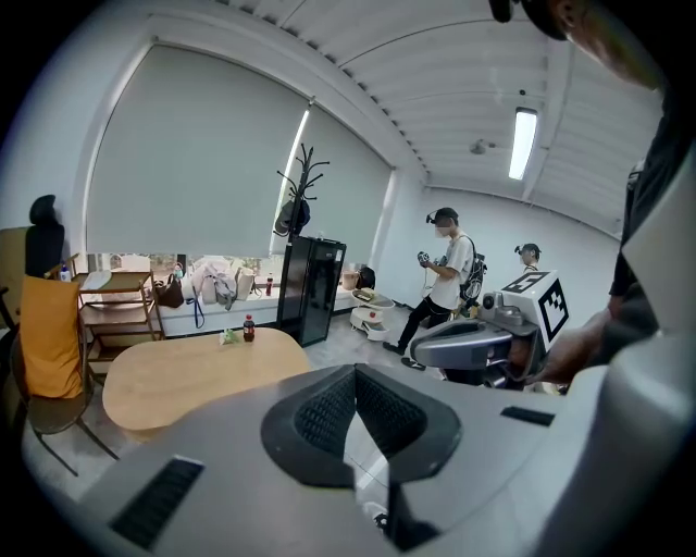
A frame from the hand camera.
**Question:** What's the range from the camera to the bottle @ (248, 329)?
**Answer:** 0.78 m

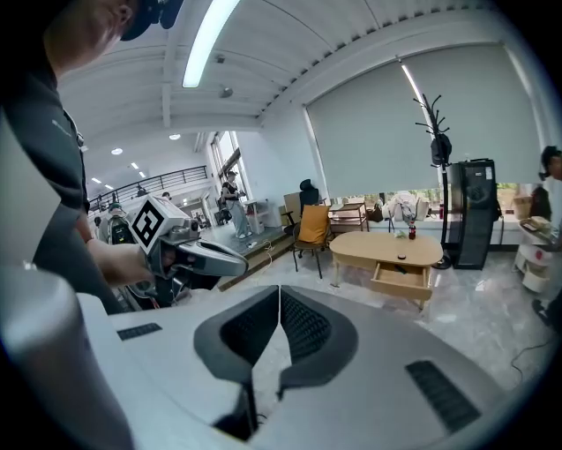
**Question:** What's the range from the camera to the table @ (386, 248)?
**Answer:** 0.93 m

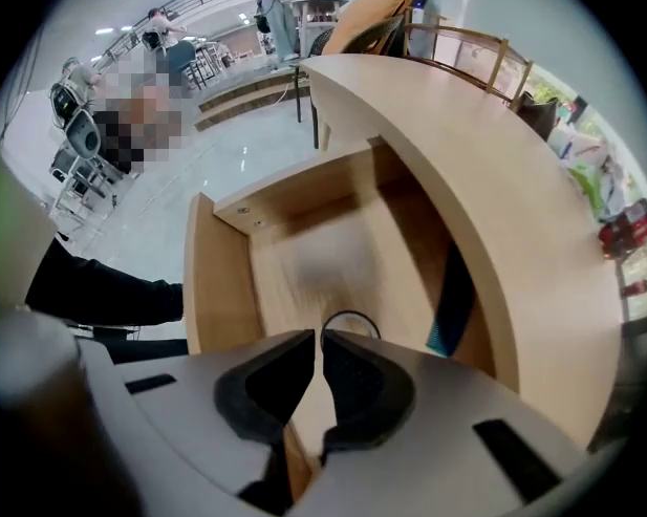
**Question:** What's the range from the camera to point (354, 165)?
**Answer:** 0.15 m

